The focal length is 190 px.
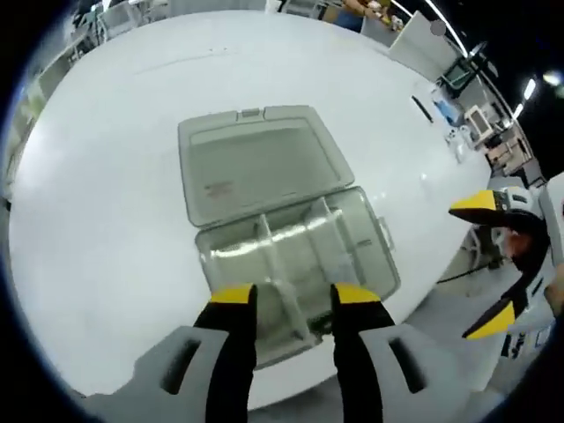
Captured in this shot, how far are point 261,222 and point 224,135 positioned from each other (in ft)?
0.347

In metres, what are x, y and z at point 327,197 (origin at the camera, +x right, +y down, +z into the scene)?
(0.035, -0.008, 0.174)

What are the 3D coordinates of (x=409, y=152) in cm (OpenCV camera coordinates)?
(24.8, -11.2, 32.0)

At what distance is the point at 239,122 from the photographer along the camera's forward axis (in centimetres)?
18.9

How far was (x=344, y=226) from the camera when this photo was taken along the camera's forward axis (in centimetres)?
21.2

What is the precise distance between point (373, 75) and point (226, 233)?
0.599 metres

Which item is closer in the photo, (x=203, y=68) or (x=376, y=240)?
(x=376, y=240)

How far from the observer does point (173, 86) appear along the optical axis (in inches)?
8.75

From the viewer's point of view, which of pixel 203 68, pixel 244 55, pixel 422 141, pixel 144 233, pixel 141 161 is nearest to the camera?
pixel 144 233

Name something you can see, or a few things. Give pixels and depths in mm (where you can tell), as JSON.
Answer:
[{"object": "hinged lid", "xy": [260, 163], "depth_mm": 186}, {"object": "divider", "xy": [275, 264]}, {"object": "clear compartment box", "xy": [295, 256]}]

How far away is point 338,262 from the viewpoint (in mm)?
153

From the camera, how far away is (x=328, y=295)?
18.1 centimetres

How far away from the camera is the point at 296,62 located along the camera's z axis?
1.086 ft

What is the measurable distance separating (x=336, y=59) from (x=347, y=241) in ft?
1.643

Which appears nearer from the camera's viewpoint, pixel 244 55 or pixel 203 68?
pixel 203 68

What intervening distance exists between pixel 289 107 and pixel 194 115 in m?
0.131

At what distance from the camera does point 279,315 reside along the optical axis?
6.33 inches

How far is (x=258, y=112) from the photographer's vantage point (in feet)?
0.634
